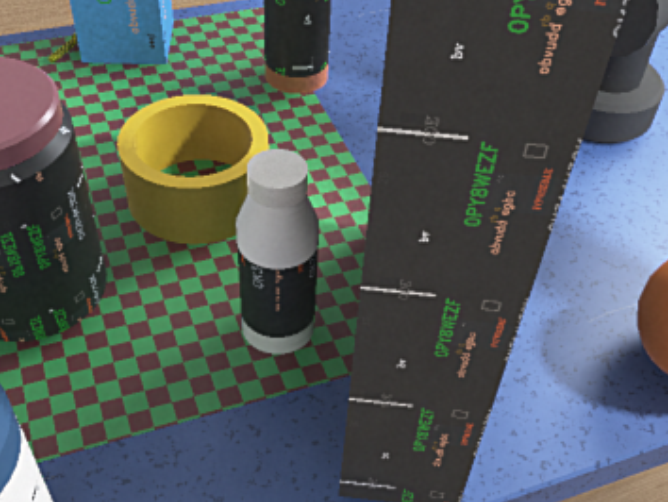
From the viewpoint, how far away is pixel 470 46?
0.232 meters

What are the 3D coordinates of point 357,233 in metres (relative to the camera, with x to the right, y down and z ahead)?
(0.016, -0.012, 0.556)

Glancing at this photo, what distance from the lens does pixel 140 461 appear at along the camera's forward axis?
0.428m

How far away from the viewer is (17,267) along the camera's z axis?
432 mm

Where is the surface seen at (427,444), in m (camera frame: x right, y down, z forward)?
(0.043, 0.088, 0.376)

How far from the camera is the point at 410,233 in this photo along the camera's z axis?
0.284 meters

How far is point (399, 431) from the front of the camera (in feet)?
1.216

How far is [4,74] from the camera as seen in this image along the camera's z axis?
0.425 meters

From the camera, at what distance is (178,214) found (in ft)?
1.717

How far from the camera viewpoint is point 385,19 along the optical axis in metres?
0.749

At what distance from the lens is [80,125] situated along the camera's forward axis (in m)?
0.623
